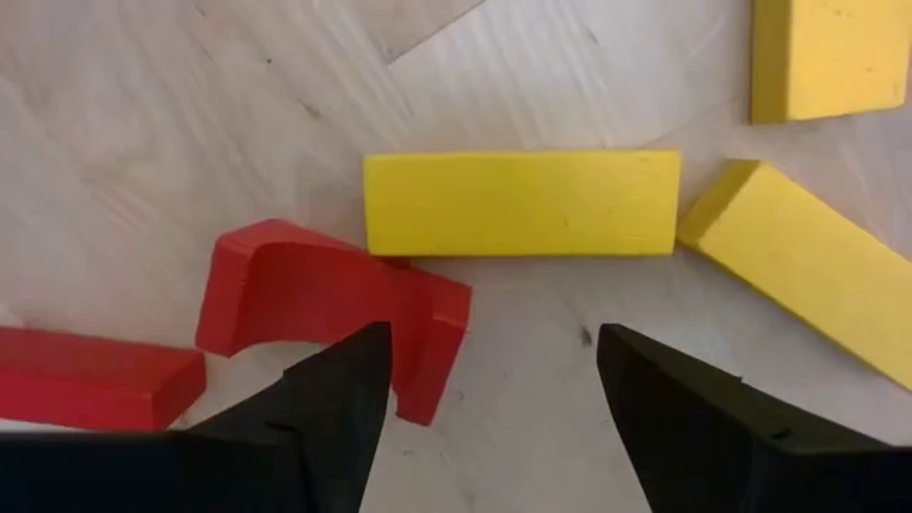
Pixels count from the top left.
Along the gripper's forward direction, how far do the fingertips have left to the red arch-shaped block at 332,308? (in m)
0.013m
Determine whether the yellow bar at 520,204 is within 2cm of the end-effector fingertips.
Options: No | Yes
No
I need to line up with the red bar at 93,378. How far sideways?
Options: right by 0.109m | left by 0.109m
left by 0.109m
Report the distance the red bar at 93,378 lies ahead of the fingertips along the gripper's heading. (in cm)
0.7cm
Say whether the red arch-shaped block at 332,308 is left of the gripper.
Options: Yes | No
Yes
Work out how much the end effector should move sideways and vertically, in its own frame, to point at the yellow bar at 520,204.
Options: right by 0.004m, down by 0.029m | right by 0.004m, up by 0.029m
right by 0.004m, up by 0.029m
